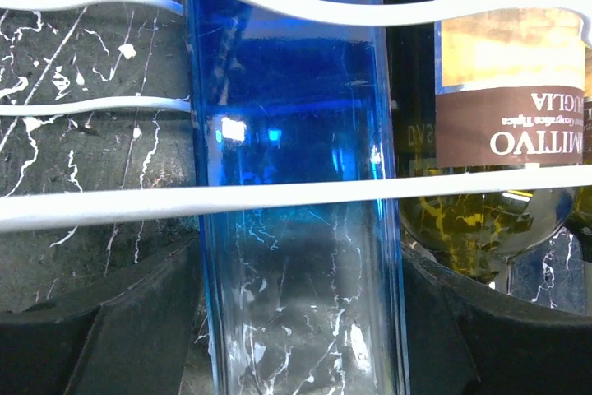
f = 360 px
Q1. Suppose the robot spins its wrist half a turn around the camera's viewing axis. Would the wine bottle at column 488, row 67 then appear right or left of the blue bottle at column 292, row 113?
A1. left

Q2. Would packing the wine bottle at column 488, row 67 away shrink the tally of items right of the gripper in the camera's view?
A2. yes

